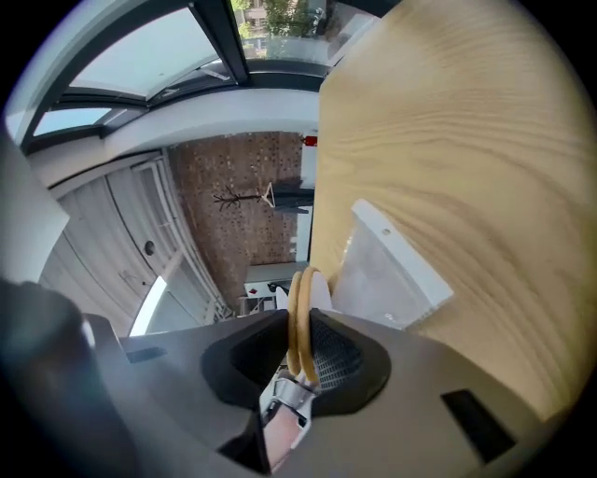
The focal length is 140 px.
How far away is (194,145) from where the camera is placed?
157.2 cm

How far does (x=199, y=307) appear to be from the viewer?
2.784 metres

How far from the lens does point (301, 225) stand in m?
2.756

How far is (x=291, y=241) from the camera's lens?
292.4cm

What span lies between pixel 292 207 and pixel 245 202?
0.823 m

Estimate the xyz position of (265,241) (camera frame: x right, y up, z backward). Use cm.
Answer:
(-70.8, -0.9, -280.9)

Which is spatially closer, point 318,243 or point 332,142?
point 332,142

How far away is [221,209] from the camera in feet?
7.210

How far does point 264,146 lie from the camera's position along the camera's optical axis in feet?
6.002

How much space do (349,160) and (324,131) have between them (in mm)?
137

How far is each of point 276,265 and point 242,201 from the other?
1.572 meters

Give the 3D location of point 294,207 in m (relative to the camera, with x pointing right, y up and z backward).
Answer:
(-0.096, 0.528, -2.207)

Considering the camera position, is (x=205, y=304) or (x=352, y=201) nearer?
(x=352, y=201)

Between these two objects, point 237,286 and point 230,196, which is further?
point 237,286

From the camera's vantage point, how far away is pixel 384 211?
0.133 metres

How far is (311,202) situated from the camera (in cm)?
221.9

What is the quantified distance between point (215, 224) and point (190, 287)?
161.5 centimetres

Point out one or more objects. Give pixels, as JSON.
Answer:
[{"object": "table", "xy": [466, 150]}, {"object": "bag", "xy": [386, 272]}]
